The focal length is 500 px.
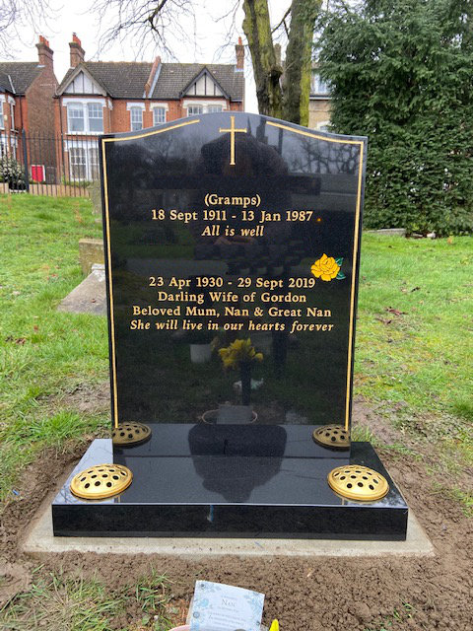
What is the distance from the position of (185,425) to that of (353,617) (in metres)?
1.35

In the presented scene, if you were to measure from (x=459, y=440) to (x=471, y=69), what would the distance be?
12211 millimetres

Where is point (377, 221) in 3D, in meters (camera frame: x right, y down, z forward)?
(3.97, -2.64, 14.00)

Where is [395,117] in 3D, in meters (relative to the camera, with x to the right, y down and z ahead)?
(4.28, -5.32, 13.43)

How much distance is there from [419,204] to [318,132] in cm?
1222

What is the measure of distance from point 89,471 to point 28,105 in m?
34.8

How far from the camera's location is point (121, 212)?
263 centimetres

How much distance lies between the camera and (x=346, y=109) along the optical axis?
14.4m

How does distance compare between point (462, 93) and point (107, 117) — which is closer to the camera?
point (462, 93)

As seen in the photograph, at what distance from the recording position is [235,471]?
261 cm

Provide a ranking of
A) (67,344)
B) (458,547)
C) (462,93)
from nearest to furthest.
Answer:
(458,547) < (67,344) < (462,93)

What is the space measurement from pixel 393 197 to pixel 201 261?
1227cm

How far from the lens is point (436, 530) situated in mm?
2455

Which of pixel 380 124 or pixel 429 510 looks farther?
pixel 380 124

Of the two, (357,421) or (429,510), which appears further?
(357,421)

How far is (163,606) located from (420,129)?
1384 centimetres

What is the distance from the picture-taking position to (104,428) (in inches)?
135

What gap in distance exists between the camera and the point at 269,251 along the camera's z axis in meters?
2.66

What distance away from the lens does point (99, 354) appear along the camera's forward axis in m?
4.63

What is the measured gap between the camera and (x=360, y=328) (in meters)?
5.70

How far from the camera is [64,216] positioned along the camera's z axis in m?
13.0

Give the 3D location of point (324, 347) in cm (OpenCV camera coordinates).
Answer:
(50, 18, 281)

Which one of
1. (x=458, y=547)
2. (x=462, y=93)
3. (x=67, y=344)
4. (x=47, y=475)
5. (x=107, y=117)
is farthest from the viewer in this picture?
(x=107, y=117)
